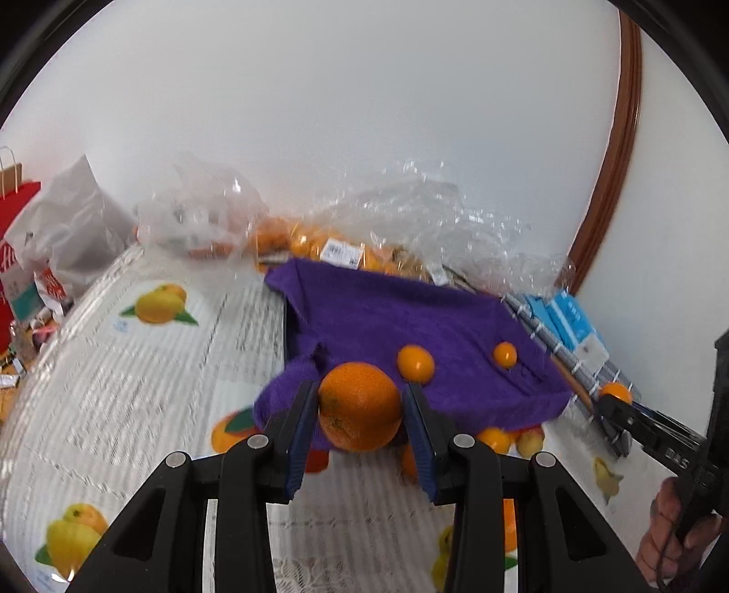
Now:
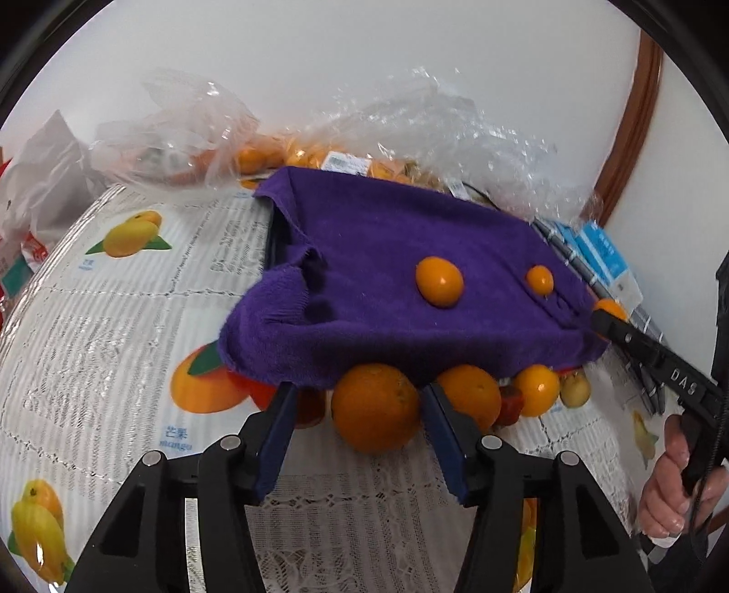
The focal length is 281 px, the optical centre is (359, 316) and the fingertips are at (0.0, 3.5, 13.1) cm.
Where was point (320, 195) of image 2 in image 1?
[322, 286]
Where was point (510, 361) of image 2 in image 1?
[470, 426]
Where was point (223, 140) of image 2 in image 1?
[241, 232]
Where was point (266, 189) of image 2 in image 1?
[278, 281]
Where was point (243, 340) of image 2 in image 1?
[273, 411]
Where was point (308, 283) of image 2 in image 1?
[319, 371]
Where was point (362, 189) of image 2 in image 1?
[356, 281]
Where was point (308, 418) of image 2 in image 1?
[315, 468]
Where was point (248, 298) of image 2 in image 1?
[276, 382]
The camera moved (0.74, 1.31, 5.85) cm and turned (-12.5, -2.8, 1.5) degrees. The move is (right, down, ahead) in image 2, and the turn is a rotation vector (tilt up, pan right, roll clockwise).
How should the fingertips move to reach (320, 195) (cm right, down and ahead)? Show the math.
In image 1: (322, 286)
Lens distortion: too large to triangulate
Estimated depth ≈ 25.2 cm
Right of the camera ≈ -3.7 cm
Down from the camera ≈ -11.8 cm
Offset = (right, down, depth) − fingertips = (-3.7, -11.8, 25.2) − (0.0, 3.5, 13.1) = (-3.7, -15.3, 12.1) cm
Would closing now pinch that exact spot? no
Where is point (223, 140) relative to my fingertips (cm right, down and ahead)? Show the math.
In image 1: (241, 232)
Lens distortion: too large to triangulate
Estimated depth ≈ 17.1 cm
Right of the camera ≈ -10.8 cm
Down from the camera ≈ -14.0 cm
Offset = (right, down, depth) − fingertips = (-10.8, -14.0, 17.1) − (0.0, 3.5, 13.1) = (-10.8, -17.5, 4.0) cm
Would closing now pinch that exact spot? no
